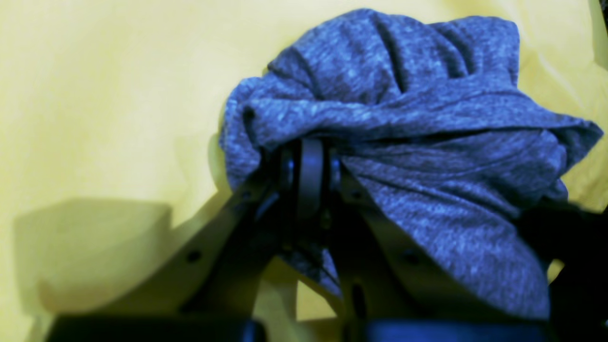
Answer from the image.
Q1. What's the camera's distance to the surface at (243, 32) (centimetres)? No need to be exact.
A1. I'd estimate 11 centimetres.

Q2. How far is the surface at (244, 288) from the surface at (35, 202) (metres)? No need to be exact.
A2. I get 0.08 metres.

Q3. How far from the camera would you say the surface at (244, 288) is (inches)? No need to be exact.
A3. The camera is 3 inches from the surface at (244, 288).

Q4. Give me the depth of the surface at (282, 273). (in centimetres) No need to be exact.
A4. Maybe 12 centimetres.

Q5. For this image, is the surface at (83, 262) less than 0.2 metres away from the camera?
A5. yes

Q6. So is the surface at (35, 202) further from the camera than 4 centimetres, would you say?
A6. yes

